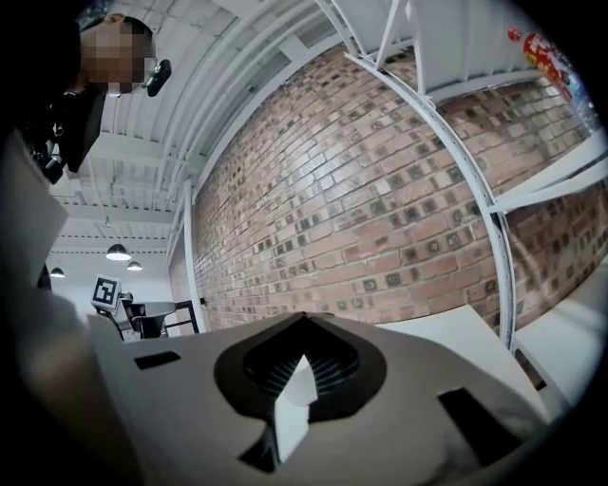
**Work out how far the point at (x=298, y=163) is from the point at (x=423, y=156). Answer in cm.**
Approximately 53.1 centimetres.

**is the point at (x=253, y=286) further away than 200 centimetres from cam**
No.

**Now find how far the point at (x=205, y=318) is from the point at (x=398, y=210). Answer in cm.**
Approximately 229.6 centimetres.

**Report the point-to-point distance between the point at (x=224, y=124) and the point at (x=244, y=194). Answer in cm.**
Approximately 142.8 centimetres.

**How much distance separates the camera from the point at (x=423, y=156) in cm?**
Approximately 35.5 centimetres.

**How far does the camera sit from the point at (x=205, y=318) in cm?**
Approximately 156.0 centimetres.

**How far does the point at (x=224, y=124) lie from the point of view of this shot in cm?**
Approximately 142.2 centimetres.

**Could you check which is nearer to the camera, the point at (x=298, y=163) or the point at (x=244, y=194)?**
The point at (x=298, y=163).

